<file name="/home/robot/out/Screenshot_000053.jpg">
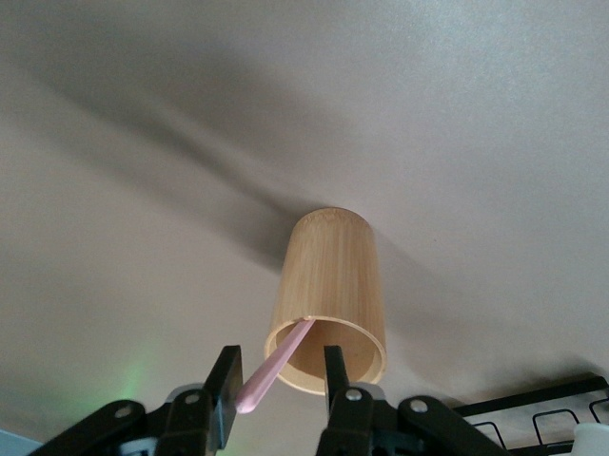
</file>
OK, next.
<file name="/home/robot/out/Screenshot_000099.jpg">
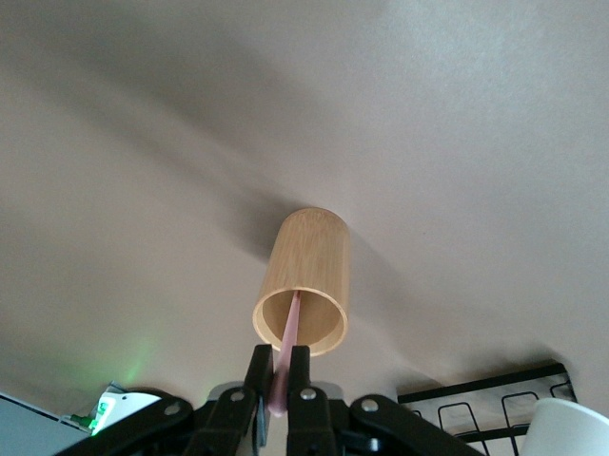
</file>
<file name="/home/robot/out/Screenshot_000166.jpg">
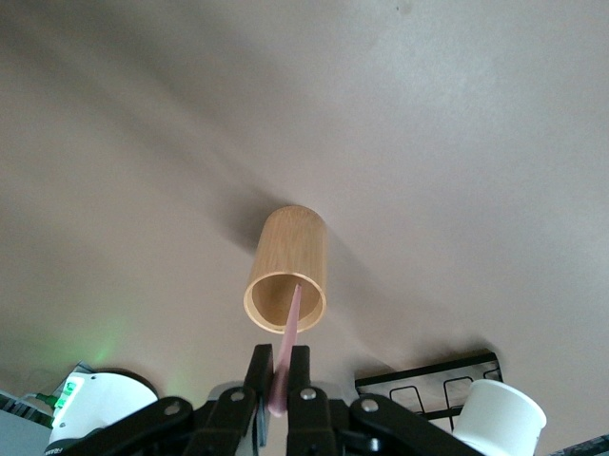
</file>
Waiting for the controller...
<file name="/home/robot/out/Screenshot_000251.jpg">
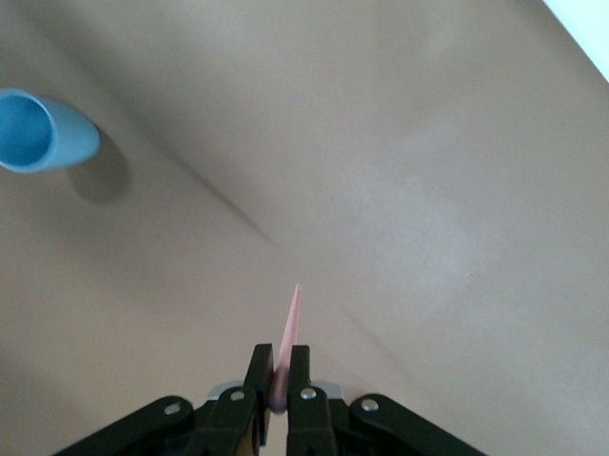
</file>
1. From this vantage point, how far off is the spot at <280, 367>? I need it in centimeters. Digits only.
16.0
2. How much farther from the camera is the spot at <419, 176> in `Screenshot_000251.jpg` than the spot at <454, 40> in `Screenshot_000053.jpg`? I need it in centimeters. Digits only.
24.0
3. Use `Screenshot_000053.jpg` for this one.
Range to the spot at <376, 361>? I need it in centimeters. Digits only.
23.8
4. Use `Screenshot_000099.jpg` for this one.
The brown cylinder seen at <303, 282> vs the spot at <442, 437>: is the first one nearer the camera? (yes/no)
No.
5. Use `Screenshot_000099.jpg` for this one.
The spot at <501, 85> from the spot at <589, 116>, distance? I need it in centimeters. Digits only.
7.9
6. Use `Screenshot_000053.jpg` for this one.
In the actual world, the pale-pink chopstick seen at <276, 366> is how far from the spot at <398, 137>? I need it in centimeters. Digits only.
19.0
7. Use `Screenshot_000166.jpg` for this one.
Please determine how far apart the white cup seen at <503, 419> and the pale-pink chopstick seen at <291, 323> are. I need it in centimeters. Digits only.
38.2
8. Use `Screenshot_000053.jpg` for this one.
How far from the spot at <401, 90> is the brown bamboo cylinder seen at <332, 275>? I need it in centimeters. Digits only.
13.7
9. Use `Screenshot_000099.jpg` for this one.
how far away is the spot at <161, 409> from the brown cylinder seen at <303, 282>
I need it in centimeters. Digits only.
18.2
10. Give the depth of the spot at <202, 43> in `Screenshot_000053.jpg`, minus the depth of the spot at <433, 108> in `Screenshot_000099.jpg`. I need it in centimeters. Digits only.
-6.4
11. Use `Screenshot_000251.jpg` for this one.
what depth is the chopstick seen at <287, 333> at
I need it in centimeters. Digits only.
19.9
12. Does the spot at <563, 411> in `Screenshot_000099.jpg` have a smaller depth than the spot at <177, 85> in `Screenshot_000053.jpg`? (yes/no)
No.
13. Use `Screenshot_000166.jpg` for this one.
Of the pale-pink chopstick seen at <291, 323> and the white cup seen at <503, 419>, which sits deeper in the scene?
white cup
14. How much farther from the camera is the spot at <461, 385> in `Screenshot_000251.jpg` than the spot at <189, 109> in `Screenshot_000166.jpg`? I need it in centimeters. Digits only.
14.9
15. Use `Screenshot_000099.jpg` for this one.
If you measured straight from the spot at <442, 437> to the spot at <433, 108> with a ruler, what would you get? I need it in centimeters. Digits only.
28.1
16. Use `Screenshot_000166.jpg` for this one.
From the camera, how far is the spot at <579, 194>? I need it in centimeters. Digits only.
40.4
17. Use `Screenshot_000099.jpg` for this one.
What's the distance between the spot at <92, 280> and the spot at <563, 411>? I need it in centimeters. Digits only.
58.1
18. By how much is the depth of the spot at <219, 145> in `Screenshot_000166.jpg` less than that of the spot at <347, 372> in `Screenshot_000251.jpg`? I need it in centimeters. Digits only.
12.7
